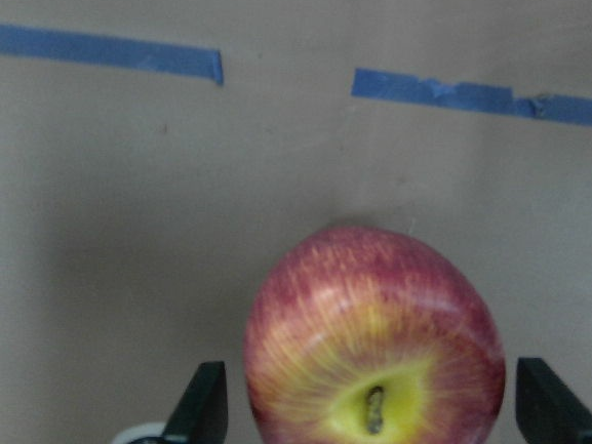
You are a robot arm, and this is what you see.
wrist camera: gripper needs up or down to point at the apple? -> Should be up.
